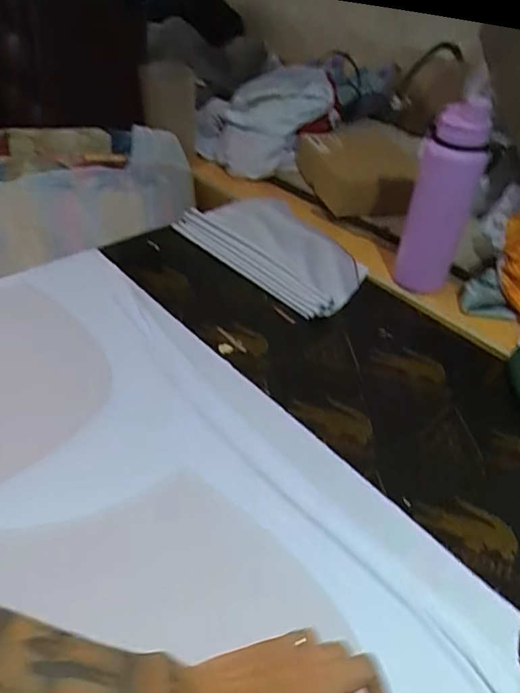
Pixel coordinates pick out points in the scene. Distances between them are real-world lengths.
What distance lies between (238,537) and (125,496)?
0.13 metres

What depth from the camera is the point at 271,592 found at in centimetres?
50.0

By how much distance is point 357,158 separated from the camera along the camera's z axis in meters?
1.09

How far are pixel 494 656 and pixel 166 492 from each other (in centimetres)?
34.8

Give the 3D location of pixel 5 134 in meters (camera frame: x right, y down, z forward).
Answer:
(-0.453, -0.376, 0.914)

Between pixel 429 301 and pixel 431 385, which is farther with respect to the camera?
pixel 429 301

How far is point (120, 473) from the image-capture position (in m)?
0.59

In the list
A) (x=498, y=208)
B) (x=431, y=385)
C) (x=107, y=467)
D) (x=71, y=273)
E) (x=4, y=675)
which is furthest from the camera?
(x=498, y=208)

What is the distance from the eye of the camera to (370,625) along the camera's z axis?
18.76 inches

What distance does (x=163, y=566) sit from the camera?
516 mm

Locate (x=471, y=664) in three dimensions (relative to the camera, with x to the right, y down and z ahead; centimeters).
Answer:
(18.7, 28.2, 45.5)

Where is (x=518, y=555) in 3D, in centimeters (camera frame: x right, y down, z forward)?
(27.1, 21.9, 53.9)

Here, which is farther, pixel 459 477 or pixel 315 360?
pixel 315 360

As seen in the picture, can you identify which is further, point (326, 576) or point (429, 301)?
point (429, 301)

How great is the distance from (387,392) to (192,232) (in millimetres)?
459

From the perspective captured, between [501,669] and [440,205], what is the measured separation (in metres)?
0.63

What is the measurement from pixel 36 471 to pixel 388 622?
0.41 m

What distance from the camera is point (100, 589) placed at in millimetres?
499

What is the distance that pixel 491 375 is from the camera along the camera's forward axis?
736 millimetres

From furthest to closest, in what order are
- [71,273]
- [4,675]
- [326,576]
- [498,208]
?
[498,208] > [71,273] > [326,576] > [4,675]

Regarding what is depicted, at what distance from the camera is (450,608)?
0.49 m

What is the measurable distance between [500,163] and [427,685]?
86.2cm

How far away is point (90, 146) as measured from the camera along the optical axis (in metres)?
0.98
